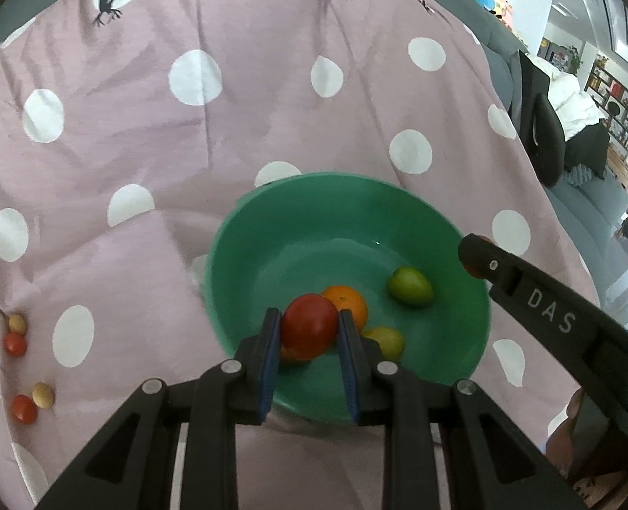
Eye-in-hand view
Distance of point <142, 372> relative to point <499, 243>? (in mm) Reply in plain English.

The straight-line distance between point <499, 243> and point <142, 372> is 451 mm.

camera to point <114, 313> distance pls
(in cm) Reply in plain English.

Measured from the camera, point <114, 313> is 20.3 cm away.

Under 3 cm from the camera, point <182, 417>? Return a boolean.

False

